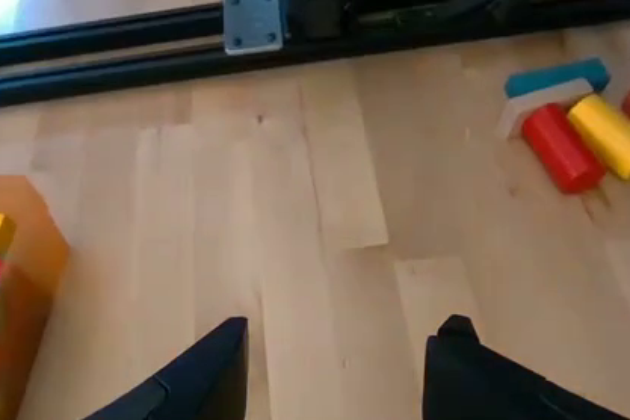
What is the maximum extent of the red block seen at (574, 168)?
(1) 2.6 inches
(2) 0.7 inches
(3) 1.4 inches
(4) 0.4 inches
1
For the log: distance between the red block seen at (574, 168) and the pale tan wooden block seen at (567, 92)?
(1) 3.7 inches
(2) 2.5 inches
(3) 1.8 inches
2
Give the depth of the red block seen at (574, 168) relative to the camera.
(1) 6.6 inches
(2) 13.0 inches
2
